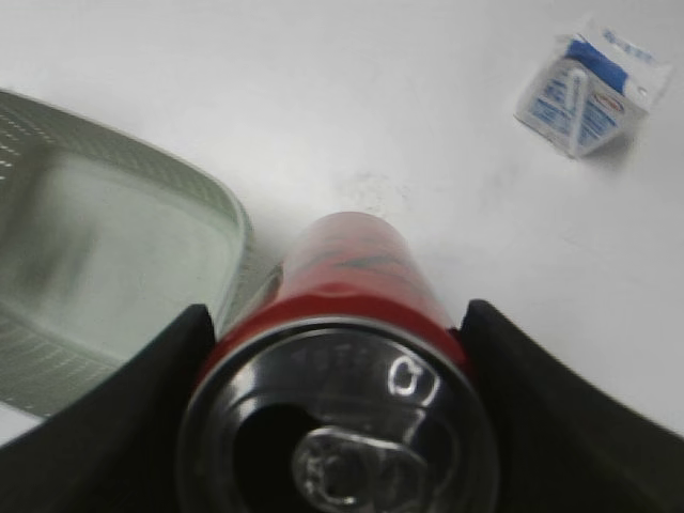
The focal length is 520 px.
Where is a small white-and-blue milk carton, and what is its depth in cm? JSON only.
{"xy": [593, 87], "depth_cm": 32.6}
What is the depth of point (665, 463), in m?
0.063
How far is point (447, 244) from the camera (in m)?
0.412
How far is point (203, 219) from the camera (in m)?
0.419
